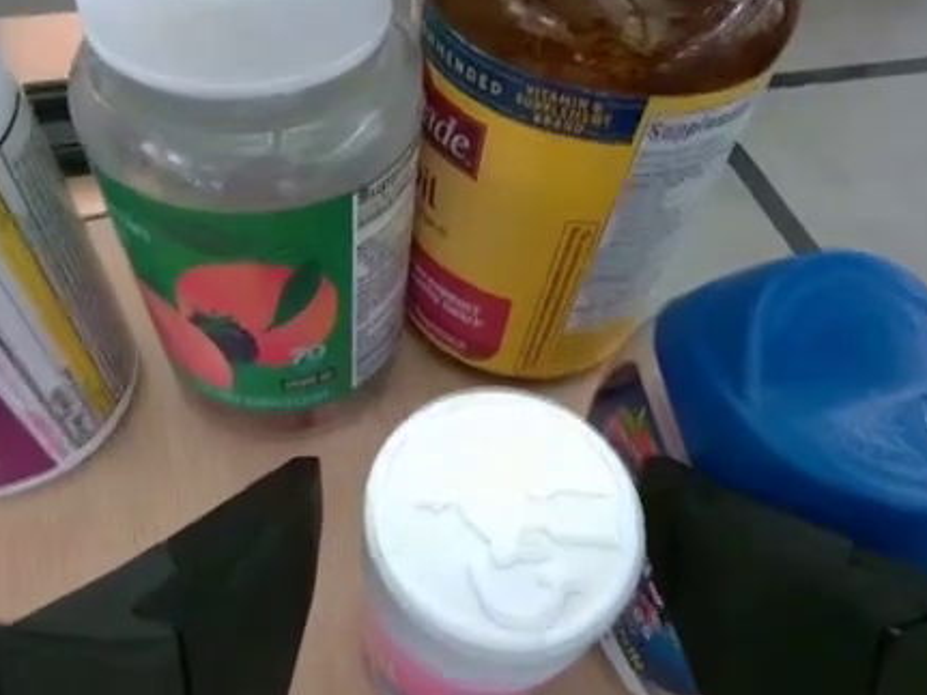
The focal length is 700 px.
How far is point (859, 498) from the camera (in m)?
0.082
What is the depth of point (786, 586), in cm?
7.0
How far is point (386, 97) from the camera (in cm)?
11.5
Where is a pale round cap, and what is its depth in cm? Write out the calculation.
Location: (216, 35)
Edge pixels: (87, 35), (383, 35)
Apparent span = 383 - 87 = 296 px
Physical span: about 4.4 cm
Depth = focal length * physical span / apparent span = 700 * 4.4 / 296 = 10.4 cm
